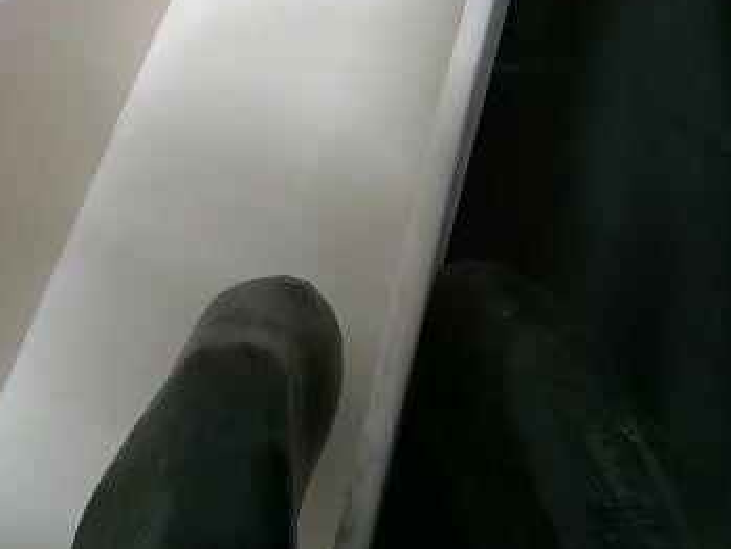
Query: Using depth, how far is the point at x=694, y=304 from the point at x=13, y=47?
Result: Best guess: 95 mm.
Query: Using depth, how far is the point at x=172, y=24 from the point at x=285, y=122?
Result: Best guess: 32 mm.
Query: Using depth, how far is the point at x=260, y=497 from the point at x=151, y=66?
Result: Best guess: 104 mm.
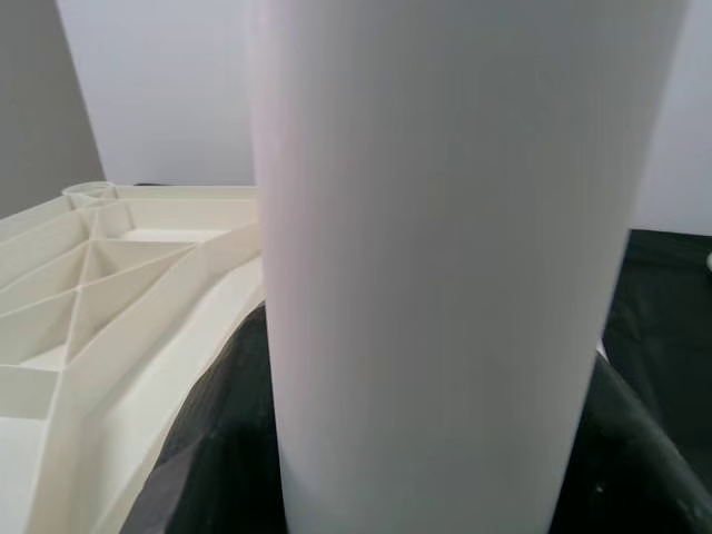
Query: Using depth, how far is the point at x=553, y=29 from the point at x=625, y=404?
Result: Best guess: 50 mm.
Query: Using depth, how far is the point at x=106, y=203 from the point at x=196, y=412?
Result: Best guess: 509 mm.
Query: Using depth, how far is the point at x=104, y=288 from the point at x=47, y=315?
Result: Best guess: 43 mm.
